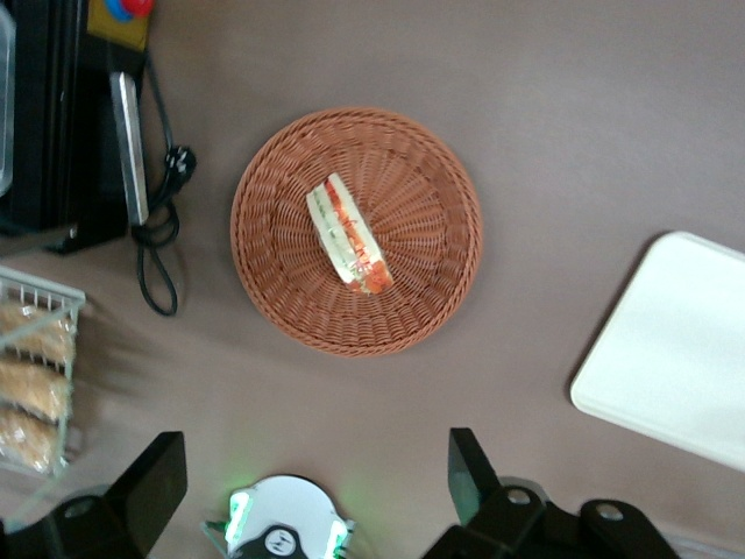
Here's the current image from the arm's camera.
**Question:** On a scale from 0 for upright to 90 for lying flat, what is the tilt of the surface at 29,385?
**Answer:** 79°

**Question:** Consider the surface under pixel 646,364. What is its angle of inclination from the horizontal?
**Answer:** 1°

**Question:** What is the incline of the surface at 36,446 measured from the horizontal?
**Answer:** 5°

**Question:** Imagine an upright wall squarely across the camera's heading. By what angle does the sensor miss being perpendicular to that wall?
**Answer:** 18°

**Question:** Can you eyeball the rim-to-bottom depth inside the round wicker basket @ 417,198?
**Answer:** 0.045 metres

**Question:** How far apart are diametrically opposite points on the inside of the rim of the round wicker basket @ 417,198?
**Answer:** 0.273 metres

